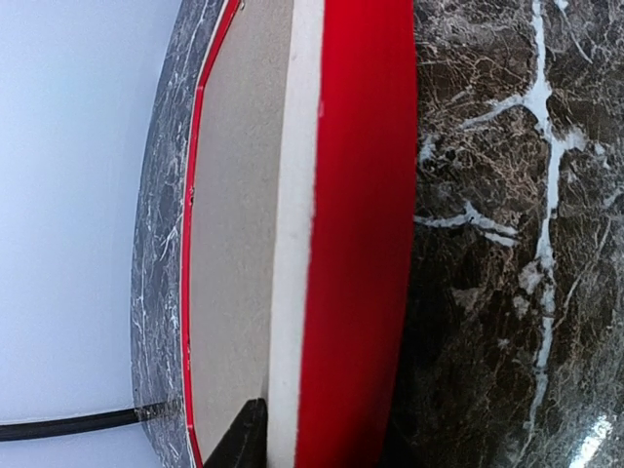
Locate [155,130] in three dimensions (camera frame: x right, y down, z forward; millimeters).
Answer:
(-250, -178, 510)

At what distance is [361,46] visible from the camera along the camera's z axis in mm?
60

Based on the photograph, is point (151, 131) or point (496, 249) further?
point (151, 131)

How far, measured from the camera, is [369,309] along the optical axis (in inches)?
2.51

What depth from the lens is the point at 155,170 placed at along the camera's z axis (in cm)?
49.2

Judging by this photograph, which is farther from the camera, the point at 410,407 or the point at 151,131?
the point at 151,131

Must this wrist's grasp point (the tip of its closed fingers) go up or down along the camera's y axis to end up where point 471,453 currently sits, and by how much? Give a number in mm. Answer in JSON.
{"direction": "down", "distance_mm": 64}

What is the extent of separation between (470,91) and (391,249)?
0.132 meters

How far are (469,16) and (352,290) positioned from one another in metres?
0.175

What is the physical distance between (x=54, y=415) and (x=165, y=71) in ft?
2.622

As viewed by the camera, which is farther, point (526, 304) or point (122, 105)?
point (122, 105)

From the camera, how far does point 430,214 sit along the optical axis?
0.547 feet

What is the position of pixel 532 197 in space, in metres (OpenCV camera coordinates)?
(0.104, -0.017, 0.126)

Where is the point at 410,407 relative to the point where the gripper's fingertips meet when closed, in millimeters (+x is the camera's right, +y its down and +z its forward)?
(60, 45, 76)

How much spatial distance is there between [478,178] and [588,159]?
56mm

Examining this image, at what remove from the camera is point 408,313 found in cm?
17.5

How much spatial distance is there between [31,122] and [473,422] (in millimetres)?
694

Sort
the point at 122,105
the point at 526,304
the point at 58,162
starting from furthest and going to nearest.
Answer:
the point at 122,105
the point at 58,162
the point at 526,304

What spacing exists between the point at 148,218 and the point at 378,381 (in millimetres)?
527

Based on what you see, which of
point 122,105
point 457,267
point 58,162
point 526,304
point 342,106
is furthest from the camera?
point 122,105

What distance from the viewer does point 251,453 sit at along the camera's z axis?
66 mm

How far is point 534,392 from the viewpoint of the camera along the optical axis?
4.69 inches

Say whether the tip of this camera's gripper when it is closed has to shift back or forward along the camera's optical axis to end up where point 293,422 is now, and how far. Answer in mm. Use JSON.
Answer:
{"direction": "back", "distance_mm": 35}

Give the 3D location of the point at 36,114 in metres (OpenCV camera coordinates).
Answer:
(-0.464, -0.210, 0.426)

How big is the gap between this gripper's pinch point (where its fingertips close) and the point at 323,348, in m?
0.047

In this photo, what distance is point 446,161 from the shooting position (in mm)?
160

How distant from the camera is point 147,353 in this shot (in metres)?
0.533
